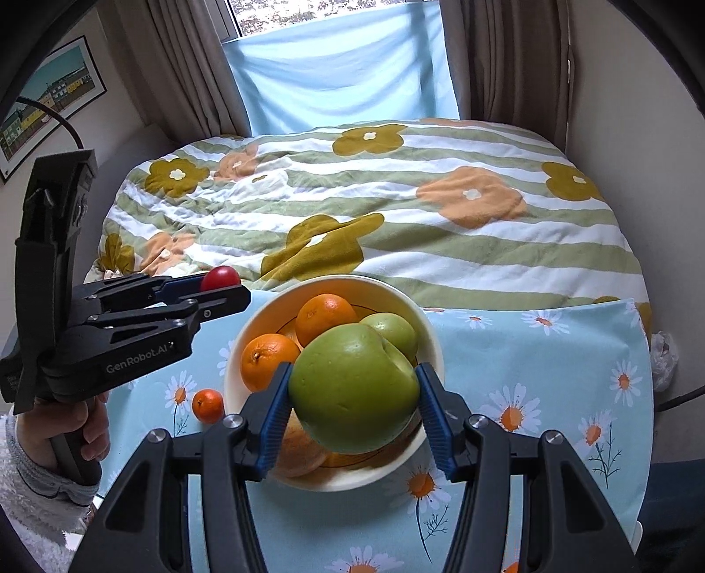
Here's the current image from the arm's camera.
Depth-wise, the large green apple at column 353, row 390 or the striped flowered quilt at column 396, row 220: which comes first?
The large green apple.
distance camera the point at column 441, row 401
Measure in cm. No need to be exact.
Approximately 8 centimeters.
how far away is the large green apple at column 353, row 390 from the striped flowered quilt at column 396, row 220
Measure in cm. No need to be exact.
Approximately 55 centimeters.
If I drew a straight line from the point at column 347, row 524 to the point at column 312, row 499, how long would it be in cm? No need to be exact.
Approximately 4 centimeters.
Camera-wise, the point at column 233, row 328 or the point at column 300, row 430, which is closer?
The point at column 300, row 430.
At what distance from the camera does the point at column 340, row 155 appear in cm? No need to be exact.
Approximately 84 centimeters.
